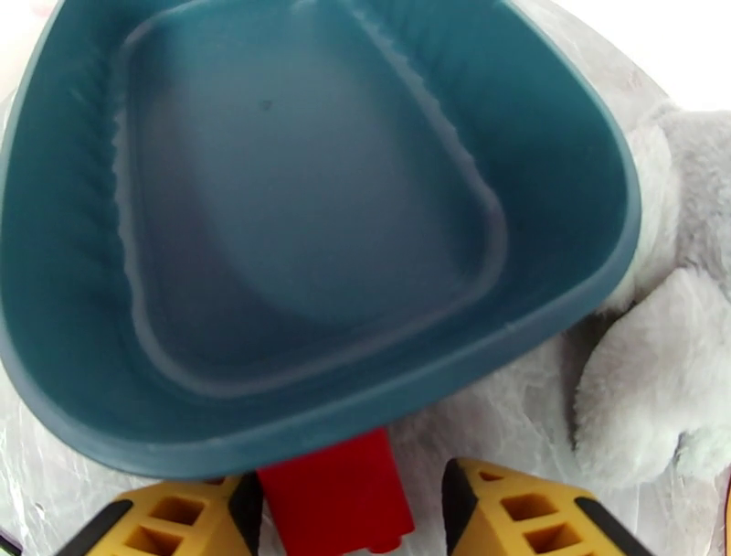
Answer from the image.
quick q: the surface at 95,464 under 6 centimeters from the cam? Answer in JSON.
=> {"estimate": false}
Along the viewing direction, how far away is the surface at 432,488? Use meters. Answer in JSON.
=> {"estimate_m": 0.109}
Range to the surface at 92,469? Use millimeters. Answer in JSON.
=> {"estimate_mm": 97}
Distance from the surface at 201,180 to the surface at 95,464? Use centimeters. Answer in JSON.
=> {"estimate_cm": 11.2}
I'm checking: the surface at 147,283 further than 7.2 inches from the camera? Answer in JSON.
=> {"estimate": false}
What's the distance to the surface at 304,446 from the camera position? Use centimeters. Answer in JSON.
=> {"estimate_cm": 5.0}
